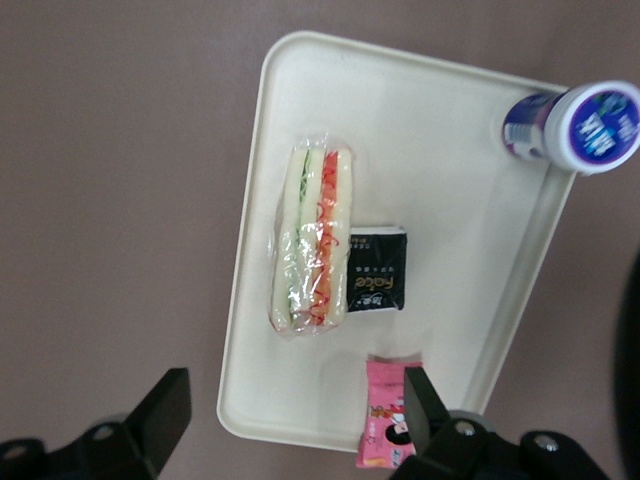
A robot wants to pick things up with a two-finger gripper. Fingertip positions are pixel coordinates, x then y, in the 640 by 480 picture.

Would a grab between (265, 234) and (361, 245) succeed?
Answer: Yes

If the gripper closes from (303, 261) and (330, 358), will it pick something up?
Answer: No

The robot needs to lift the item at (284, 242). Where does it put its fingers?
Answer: [[264, 230], [363, 240]]

